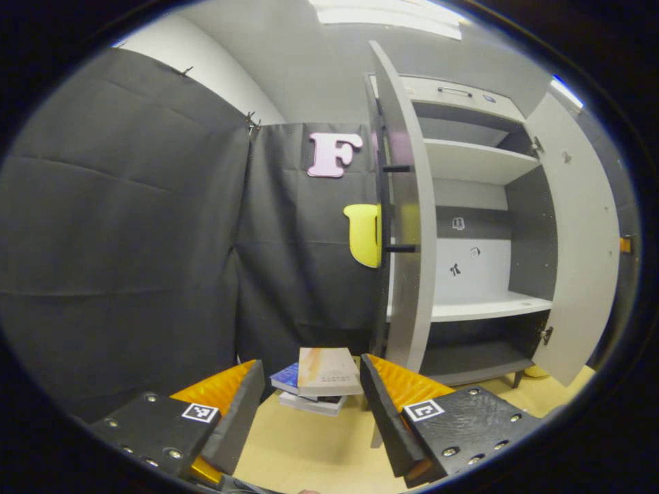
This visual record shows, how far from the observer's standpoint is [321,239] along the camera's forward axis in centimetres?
100.6

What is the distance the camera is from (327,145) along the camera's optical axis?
1128 millimetres

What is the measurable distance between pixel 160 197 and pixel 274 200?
569 millimetres

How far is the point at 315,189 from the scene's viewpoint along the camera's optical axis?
41.56 inches

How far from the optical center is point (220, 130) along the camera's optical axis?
914 mm

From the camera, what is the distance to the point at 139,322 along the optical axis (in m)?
0.475

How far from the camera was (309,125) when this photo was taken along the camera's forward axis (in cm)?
118.2

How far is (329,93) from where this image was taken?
2.115 meters

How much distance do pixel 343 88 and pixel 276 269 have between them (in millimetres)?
2532

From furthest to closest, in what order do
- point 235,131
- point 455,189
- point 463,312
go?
point 235,131 → point 455,189 → point 463,312

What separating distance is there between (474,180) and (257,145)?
1182 mm

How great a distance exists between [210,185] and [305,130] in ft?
2.330

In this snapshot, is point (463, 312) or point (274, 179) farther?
point (274, 179)

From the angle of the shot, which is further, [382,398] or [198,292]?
[198,292]

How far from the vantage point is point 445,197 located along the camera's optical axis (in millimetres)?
730

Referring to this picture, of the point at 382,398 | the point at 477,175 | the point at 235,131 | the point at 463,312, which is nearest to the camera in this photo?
the point at 382,398

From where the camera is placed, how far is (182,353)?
62.2cm

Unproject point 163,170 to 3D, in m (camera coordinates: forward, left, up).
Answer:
(0.613, 0.621, 0.342)

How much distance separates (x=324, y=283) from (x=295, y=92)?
2.661 metres

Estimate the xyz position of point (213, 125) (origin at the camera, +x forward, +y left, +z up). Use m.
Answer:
(0.864, 0.581, 0.737)

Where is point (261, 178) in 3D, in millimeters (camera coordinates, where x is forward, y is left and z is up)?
(1094, 358, 423)

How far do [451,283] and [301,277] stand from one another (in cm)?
64.9

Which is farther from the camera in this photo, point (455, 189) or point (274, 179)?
point (274, 179)
